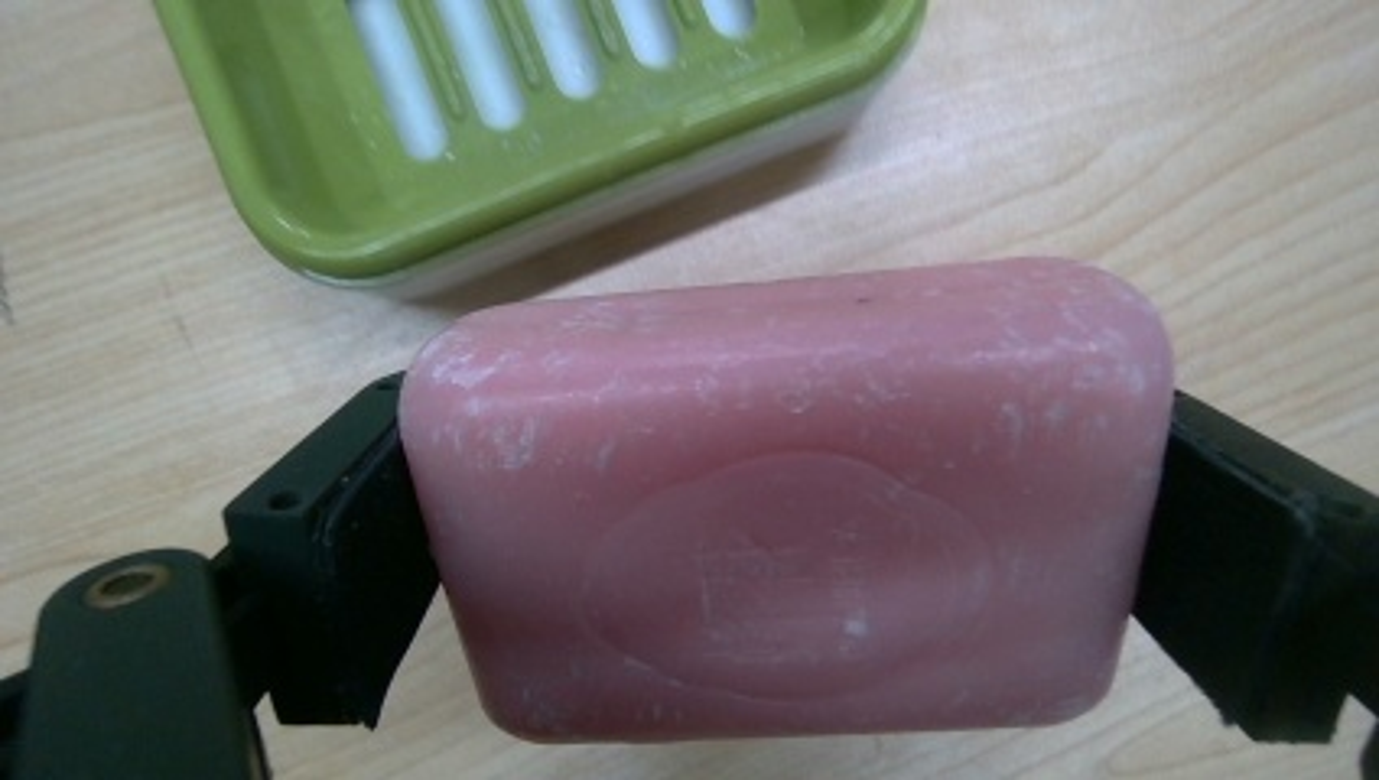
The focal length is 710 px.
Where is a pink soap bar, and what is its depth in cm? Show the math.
Position in the image: (788, 489)
Endpoints: (434, 543), (1157, 480)
Apparent size = √((1157 − 434)² + (543 − 480)²) = 726 px
True size ≈ 7.5 cm
Distance = focal length × true size ÷ apparent size = 710 × 7.5 ÷ 726 = 7.3 cm
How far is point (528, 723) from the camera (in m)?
0.085
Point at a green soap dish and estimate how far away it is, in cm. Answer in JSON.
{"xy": [437, 131], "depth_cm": 15.1}
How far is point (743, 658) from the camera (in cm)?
7.8
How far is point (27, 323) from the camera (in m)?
0.156
